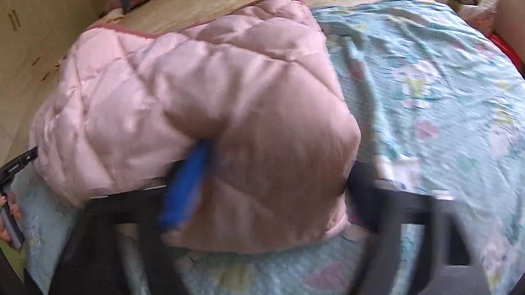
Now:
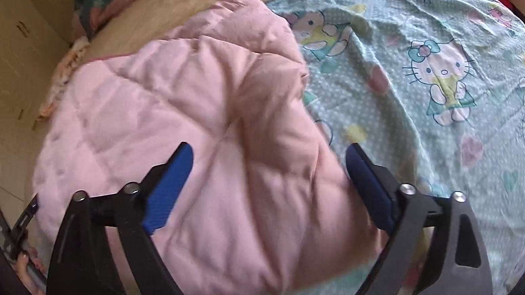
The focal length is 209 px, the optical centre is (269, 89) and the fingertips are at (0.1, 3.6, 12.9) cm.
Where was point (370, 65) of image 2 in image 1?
[356, 62]
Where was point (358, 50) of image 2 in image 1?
[350, 51]
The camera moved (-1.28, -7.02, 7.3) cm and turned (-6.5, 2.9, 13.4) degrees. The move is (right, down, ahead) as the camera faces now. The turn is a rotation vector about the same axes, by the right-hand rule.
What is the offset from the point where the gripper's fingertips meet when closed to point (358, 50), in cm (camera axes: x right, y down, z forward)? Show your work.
Match in image 1: (350, 51)
Lens distortion: small
With the camera's turn undone = (350, 51) rotated by (6.5, -2.9, -13.4) degrees = (327, 10)
Shift in y = 10 - 50 = -40 px
Pixels from centre = 10 - 89 = -79 px
Depth = (focal length × move down - pixels from centre × move ahead) / shift = (209 × (-7.02) - (-79) × 7.3) / (-40) = (-1467.18 - (-576.7)) / (-40) = -890.48 / (-40) = 22.3 cm
Right of the camera ≈ 10.3 cm
Down from the camera ≈ -4.6 cm
Offset = (right, down, depth) - fingertips = (10.3, -4.6, 22.3) - (0.1, 3.6, 12.9) = (10.2, -8.2, 9.4) cm
Between the fingers? no
